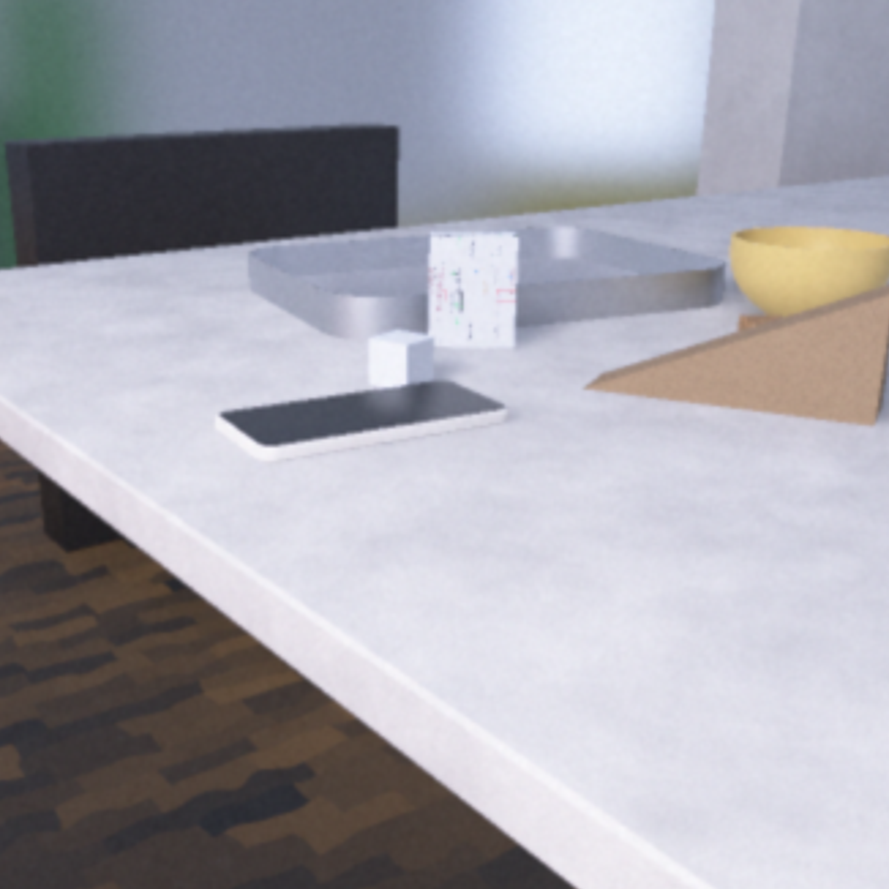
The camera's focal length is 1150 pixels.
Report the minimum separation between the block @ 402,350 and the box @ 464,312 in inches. 3.0
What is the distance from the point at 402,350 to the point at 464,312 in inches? 4.7
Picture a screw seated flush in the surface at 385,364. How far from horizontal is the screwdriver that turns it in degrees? 0
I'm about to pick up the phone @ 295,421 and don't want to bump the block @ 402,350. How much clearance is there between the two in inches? 0.4
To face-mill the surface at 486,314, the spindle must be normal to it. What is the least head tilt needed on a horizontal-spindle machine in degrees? 0
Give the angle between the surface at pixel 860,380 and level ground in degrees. 90
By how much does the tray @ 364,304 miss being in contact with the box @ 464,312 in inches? 0.6
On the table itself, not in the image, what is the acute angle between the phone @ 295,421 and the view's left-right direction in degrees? 31
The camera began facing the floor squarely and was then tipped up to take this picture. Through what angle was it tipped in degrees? 72
